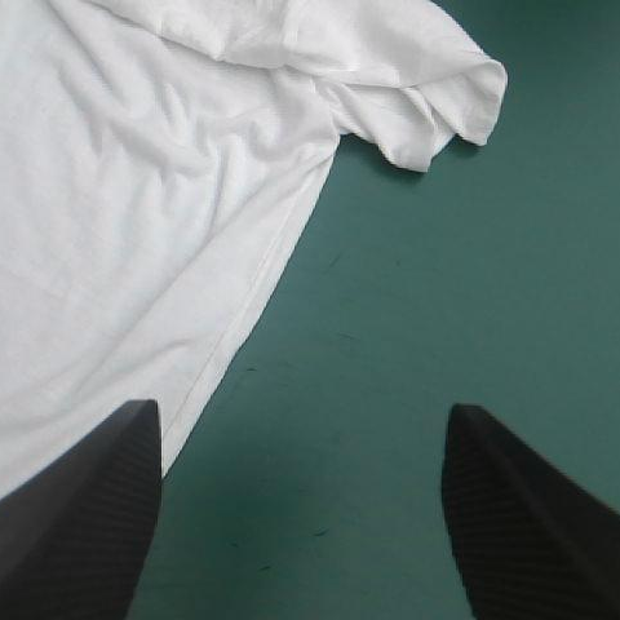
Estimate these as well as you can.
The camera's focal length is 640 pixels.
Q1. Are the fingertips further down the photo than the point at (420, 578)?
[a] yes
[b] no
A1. b

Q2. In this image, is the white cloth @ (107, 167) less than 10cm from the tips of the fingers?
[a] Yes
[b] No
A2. b

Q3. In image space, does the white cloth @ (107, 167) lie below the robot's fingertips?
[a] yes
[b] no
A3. b

